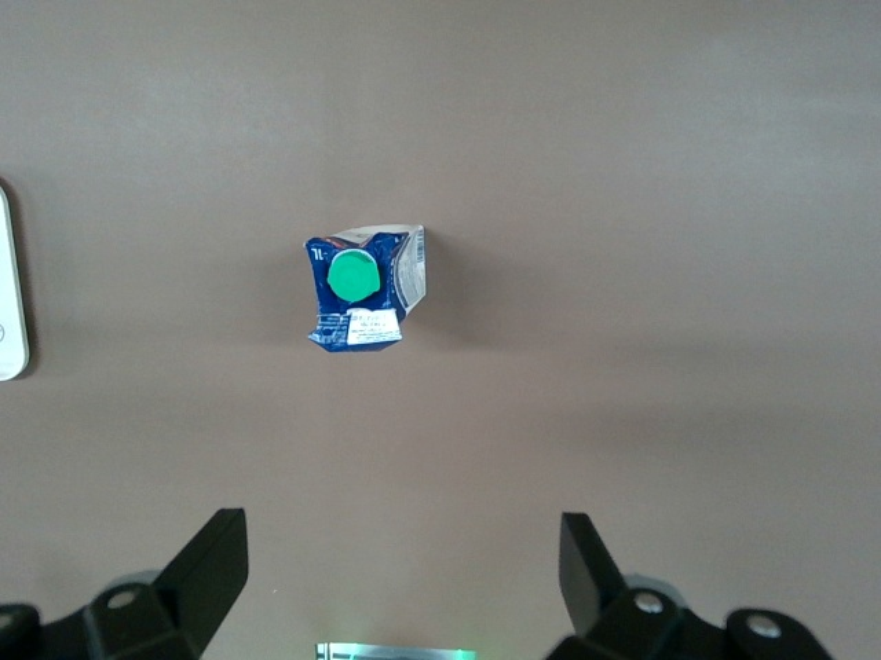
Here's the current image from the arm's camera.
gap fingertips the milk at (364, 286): 20.4 cm.
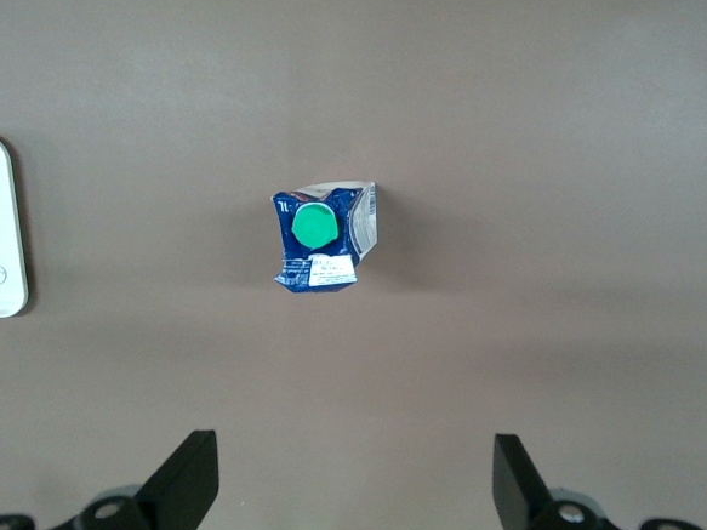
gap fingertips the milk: 20.5 cm.
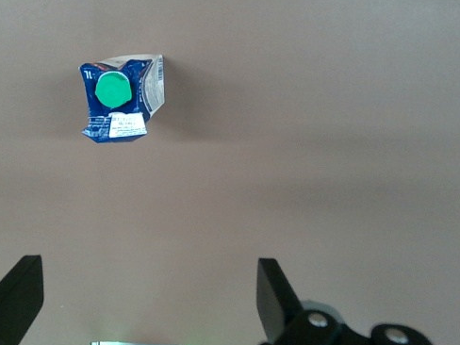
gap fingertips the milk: 20.3 cm.
